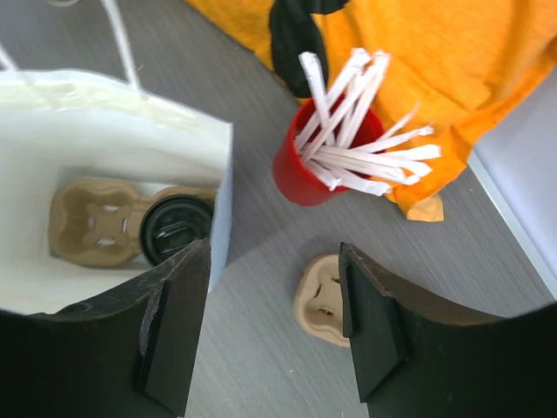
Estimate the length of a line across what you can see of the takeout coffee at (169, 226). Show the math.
Real size ≈ 7.7 cm
Opposite edges: (141, 242), (209, 205)
Size in the image = √((209 - 141)² + (242 - 205)²) = 77 px
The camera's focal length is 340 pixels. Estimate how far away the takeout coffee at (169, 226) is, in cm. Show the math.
Depth = focal length · real size / size in the image = 340 · 7.7 / 77 = 34.0 cm
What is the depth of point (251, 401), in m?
0.458
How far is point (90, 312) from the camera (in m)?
0.070
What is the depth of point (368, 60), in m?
0.318
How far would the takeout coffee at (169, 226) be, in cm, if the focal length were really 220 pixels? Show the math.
Depth = focal length · real size / size in the image = 220 · 7.7 / 77 = 22.0 cm
